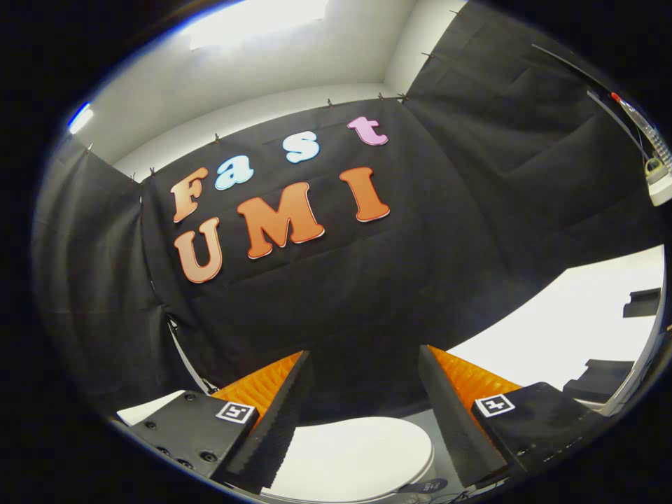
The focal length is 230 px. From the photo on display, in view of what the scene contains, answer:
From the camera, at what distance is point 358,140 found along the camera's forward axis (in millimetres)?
1050

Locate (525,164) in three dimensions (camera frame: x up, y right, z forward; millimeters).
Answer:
(443, 783, 624)

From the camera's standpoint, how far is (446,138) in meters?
0.965

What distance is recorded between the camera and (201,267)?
94.7 cm

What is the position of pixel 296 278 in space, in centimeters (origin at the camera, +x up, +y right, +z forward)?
(-12.7, -17.1, 95.1)

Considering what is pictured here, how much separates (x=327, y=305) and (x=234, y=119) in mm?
1352

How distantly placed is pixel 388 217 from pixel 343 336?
2.110ft

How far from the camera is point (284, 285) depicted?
3.106 ft

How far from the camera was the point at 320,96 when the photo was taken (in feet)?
3.531

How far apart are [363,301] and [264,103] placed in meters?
1.457

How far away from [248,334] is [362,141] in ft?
4.041

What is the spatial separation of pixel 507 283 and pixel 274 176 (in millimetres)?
1347

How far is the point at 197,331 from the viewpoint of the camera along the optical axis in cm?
90.3

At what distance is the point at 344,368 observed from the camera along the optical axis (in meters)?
0.908

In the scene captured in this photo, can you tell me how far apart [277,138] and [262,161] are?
17.3cm

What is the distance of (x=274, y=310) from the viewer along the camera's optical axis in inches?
36.85

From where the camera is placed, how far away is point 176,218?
97.1 centimetres

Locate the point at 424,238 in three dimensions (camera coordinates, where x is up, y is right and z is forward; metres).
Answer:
(0.074, 0.408, 0.989)
